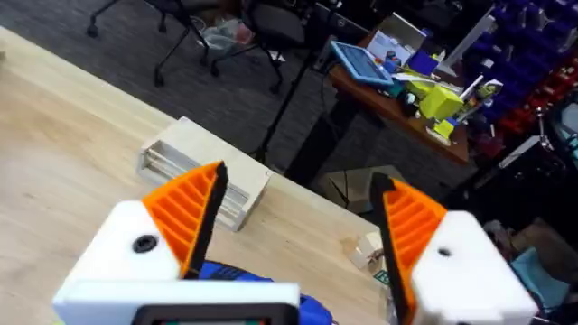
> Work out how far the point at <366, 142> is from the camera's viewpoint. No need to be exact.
265 cm.
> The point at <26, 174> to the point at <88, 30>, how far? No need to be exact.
210 cm.
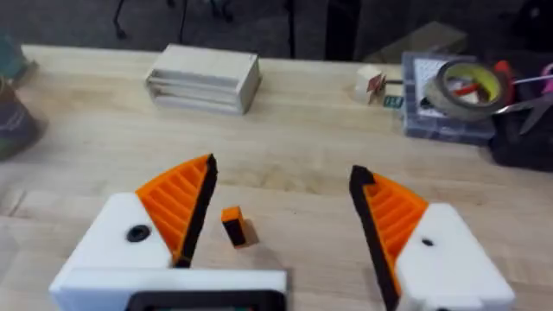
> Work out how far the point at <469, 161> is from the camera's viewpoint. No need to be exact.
48 cm.
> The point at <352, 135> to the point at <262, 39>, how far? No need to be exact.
188 cm.
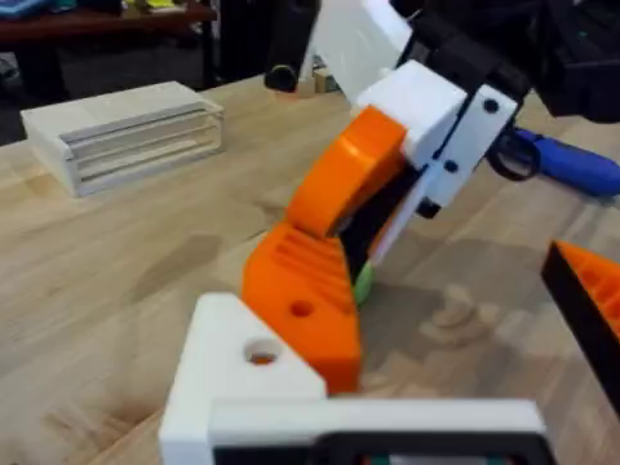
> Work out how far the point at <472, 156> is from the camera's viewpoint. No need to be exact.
23 cm.
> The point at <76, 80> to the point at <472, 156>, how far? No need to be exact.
321 cm.
